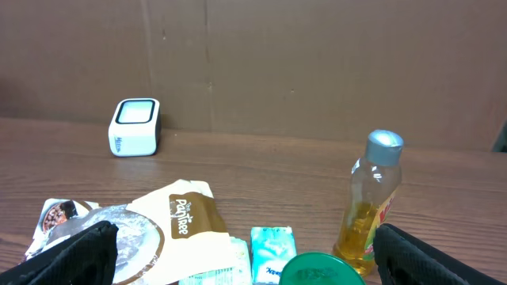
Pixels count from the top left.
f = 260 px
Relative to the jaws, the side-to-side position of the teal packet @ x=273, y=242 is twenty-five millimetres to the right.
Moving straight along its axis, the tool tip reaches the level of the teal packet @ x=273, y=242 after one hundred forty-six millimetres.
